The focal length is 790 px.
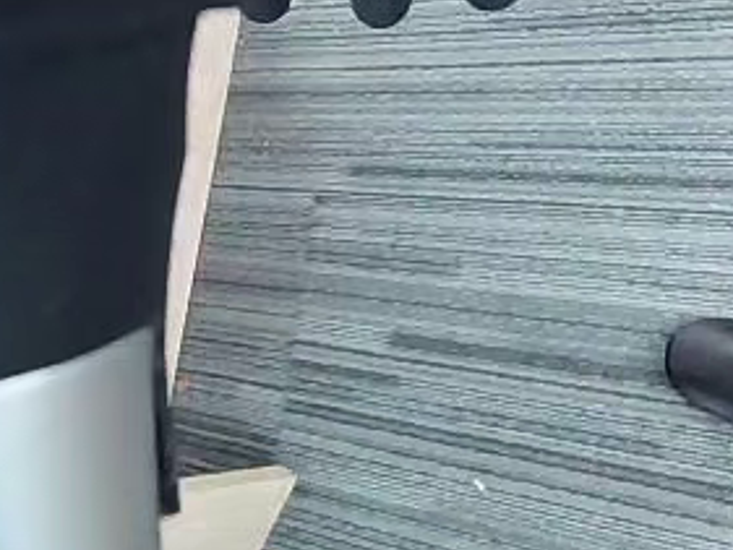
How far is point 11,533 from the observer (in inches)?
2.38

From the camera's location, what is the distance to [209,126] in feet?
2.505

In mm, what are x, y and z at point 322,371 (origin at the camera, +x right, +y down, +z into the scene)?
(-41, 83, 700)

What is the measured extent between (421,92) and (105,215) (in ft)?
2.167

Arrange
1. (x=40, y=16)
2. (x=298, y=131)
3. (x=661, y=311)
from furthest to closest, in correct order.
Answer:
(x=298, y=131), (x=661, y=311), (x=40, y=16)

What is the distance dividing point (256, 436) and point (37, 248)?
67.9 cm

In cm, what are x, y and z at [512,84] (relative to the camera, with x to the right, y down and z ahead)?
(12.1, -16.1, 66.6)

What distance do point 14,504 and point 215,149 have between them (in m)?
0.736

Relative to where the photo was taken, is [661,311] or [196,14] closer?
[196,14]

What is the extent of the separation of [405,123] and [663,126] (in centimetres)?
20.6

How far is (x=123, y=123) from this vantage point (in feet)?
0.190

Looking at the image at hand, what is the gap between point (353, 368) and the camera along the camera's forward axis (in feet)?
2.262

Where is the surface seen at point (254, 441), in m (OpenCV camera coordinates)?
(-0.102, 0.148, 0.715)

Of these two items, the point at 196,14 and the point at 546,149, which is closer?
the point at 196,14

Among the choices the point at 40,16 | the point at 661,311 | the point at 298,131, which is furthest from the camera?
the point at 298,131

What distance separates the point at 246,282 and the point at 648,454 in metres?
0.359

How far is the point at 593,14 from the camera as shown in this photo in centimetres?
64.7

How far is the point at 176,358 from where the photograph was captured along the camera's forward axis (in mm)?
757

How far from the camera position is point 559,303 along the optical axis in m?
0.631

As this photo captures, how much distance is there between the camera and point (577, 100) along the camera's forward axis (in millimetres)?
644

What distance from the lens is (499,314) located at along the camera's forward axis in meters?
0.648

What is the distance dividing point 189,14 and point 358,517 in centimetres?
64.9
